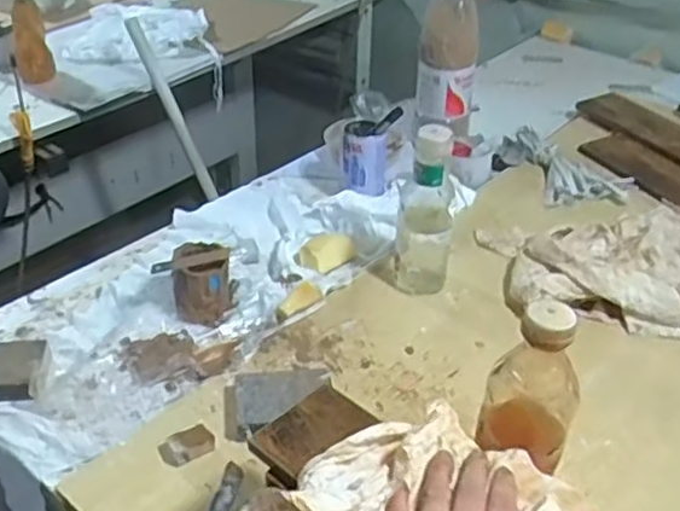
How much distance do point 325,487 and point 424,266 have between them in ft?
1.41

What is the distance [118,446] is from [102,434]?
1.30 inches

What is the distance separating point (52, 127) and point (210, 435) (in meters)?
0.76

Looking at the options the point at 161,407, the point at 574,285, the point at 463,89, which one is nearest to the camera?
the point at 161,407

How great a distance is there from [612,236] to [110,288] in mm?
629

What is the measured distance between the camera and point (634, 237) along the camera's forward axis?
39.51 inches

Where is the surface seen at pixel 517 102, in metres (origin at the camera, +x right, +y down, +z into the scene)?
(0.325, -0.281, 1.439)

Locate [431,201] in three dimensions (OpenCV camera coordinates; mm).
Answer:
(104, -62, 885)

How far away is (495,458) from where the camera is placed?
22.40 inches

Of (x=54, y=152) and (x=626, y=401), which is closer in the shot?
(x=626, y=401)

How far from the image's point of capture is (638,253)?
0.99m

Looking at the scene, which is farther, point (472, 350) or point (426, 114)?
point (426, 114)

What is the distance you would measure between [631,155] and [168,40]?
2.900ft

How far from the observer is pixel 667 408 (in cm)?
80.1

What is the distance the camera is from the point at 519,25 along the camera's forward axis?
5.711 ft

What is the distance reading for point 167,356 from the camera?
836 mm

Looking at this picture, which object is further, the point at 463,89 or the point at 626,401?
the point at 463,89

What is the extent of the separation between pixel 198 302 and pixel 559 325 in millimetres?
438

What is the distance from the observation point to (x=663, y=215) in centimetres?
106.2

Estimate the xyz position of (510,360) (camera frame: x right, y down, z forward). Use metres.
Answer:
(0.134, 0.083, 0.618)

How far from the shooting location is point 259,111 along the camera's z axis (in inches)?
86.24

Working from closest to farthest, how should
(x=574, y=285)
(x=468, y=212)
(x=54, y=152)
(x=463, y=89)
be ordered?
(x=574, y=285), (x=468, y=212), (x=463, y=89), (x=54, y=152)

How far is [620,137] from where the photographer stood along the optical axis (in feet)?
4.07
